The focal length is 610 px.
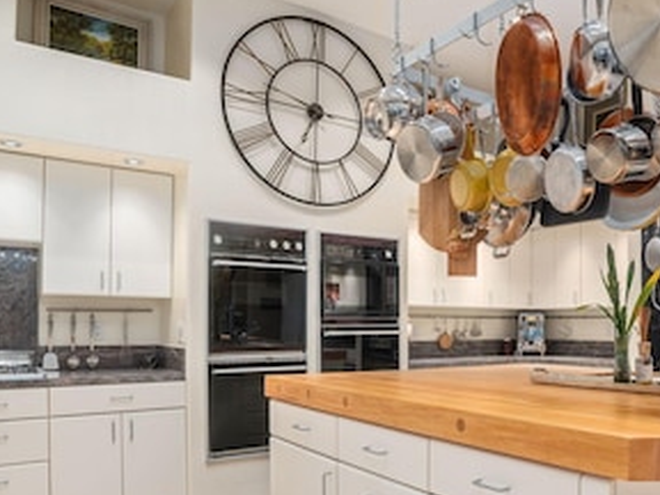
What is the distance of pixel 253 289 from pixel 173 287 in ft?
1.68

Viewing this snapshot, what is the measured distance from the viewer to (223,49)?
158 inches

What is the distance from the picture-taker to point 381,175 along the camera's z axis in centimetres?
433

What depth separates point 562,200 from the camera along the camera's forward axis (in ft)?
6.78

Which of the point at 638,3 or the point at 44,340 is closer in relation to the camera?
the point at 638,3

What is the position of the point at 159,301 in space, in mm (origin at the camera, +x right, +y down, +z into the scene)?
(-1023, 371, 4331)

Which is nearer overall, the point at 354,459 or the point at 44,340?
the point at 354,459

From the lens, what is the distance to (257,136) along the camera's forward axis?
13.3 feet

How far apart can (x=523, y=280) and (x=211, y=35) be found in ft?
9.70

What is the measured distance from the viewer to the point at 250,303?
387 centimetres

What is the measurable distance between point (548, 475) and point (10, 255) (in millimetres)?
3667

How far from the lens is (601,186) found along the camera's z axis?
6.77 ft

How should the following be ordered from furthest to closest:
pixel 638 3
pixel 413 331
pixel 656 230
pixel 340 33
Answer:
pixel 413 331
pixel 340 33
pixel 656 230
pixel 638 3

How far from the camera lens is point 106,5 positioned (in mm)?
4418

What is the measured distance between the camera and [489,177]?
7.92 ft

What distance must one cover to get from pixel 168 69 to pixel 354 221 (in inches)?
58.1

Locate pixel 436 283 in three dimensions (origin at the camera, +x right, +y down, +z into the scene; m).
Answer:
(0.87, 0.28, 4.79)

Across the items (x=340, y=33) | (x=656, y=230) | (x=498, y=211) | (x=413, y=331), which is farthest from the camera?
(x=413, y=331)

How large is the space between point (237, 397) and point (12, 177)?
1656 mm

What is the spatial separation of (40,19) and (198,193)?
1.34m

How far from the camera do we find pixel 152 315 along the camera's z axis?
4.32 meters

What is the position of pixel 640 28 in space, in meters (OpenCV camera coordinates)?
(0.75, -0.53, 1.40)

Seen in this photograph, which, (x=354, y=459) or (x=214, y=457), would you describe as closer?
(x=354, y=459)
